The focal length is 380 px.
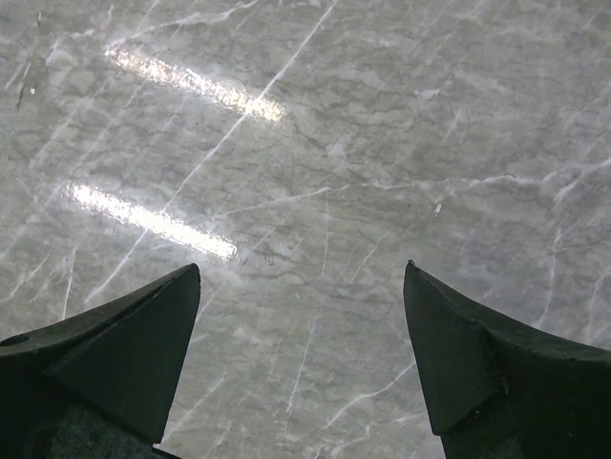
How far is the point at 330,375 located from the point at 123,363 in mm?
238

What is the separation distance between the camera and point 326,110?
279 millimetres

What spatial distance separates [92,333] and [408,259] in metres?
0.239

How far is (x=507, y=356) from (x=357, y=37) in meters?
0.258

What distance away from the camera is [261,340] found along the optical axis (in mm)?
306

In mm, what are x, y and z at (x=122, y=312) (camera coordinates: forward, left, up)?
(96, 49, -22)

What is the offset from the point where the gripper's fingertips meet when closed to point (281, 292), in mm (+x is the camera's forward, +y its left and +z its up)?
(150, 20, -33)

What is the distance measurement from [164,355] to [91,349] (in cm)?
3.9

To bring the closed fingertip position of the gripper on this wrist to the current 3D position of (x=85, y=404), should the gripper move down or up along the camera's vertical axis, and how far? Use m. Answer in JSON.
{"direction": "down", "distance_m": 0.018}

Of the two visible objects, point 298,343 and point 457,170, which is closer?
point 457,170

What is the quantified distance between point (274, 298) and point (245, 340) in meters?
0.044

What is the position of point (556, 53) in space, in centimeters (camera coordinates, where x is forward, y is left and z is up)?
(26.1, -17.1, 12.3)

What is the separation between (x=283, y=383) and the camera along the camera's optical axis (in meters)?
0.309

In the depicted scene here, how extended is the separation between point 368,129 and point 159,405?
0.226 m

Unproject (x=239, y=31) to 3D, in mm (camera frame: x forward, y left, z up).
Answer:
(276, 55, 145)

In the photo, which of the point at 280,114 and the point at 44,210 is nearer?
the point at 280,114

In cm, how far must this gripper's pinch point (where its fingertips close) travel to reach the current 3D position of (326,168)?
14.9

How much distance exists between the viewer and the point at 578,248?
27.7 cm

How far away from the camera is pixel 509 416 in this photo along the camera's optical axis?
0.069 meters

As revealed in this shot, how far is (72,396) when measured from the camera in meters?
0.073

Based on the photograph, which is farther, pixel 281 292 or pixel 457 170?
pixel 281 292

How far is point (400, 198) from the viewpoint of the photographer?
0.926ft

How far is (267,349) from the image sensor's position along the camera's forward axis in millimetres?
306

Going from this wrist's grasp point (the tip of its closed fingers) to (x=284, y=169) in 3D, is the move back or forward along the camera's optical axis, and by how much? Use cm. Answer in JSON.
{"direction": "forward", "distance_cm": 13.7}

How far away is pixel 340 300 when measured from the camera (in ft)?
0.971
